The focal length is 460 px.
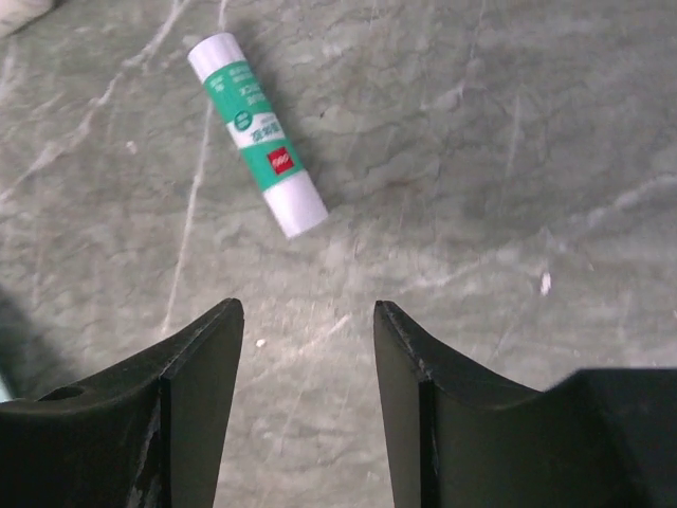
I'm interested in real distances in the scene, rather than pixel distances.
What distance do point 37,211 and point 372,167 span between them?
16.8 cm

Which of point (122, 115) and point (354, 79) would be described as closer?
point (354, 79)

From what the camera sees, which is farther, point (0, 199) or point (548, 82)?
point (0, 199)

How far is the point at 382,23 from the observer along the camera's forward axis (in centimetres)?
17.3

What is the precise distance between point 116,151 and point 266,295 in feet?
0.312

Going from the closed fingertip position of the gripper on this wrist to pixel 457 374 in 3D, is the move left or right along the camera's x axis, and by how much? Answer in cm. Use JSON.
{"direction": "right", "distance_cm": 3.1}

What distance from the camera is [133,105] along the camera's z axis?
199mm

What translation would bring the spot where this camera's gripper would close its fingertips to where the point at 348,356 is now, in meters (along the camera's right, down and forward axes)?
(0.014, 0.030, 0.066)

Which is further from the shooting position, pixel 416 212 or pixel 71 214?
pixel 71 214

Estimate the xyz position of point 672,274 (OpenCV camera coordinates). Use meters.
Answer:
(0.130, 0.008, 0.181)

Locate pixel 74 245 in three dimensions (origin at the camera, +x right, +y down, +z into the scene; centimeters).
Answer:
(-13.2, -0.4, 22.4)

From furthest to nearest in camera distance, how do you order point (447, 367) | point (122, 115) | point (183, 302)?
point (183, 302)
point (122, 115)
point (447, 367)

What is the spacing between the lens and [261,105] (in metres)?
0.175

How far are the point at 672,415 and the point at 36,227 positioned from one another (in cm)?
26.2

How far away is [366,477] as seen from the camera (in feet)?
0.761

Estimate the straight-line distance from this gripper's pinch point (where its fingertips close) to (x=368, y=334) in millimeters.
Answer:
68

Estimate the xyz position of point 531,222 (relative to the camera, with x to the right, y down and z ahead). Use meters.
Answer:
(0.077, -0.012, 0.184)

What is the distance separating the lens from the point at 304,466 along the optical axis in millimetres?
237

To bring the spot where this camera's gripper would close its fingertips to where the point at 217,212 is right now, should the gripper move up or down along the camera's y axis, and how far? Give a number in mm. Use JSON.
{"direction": "up", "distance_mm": 37}

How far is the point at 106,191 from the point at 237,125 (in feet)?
0.273

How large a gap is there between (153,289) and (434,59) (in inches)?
6.45

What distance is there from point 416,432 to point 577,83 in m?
0.149

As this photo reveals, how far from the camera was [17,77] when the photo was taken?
20.5 cm

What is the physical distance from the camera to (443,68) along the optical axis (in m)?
0.174

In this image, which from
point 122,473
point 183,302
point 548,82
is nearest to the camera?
point 122,473

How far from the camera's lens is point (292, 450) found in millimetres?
235

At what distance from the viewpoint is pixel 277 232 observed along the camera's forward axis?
8.03 inches
